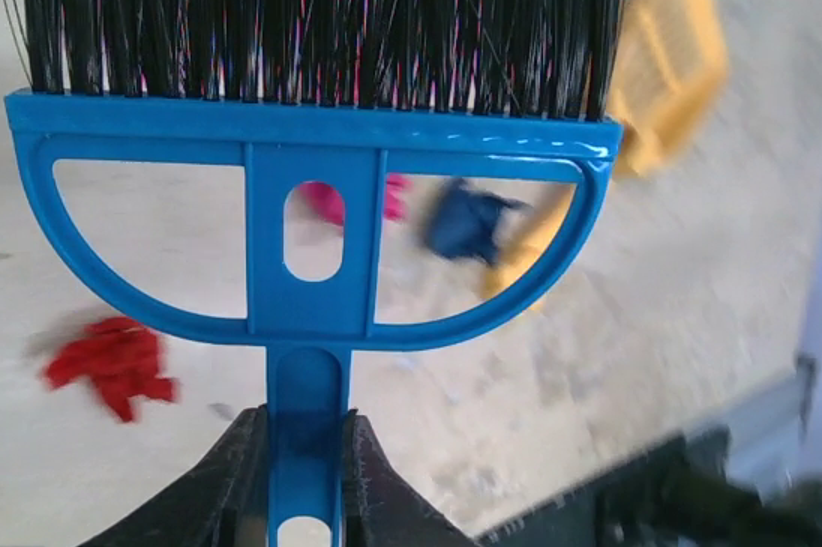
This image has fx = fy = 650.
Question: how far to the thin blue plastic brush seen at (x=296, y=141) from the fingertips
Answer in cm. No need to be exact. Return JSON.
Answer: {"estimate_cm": 7}

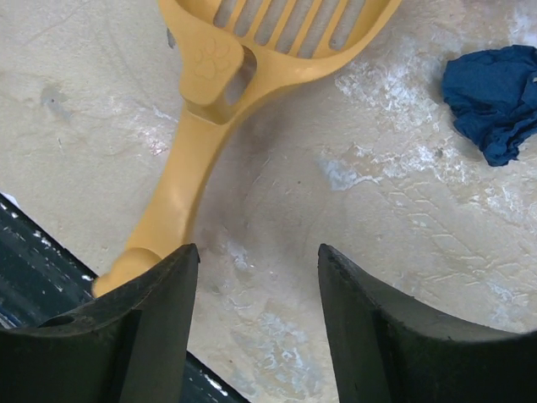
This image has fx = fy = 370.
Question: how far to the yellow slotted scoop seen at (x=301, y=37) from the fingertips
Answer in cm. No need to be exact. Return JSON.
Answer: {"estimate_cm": 11}

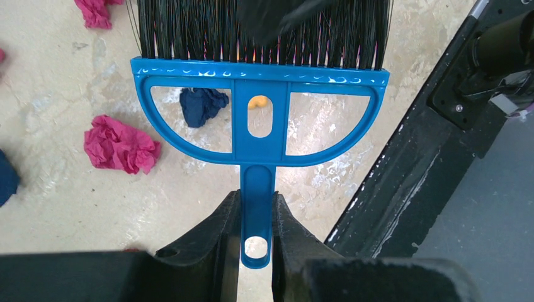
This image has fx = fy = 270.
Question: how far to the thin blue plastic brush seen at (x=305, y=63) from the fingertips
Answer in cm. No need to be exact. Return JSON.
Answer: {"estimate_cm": 8}

